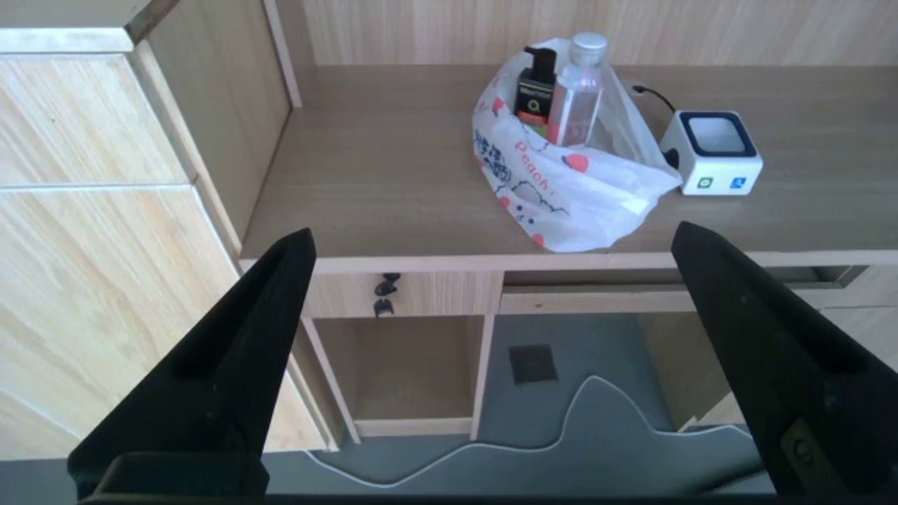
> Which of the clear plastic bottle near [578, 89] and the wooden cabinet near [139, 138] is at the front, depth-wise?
the wooden cabinet
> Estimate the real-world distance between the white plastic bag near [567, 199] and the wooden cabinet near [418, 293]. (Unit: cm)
~21.4 cm
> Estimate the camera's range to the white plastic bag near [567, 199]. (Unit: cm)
~49.7 cm
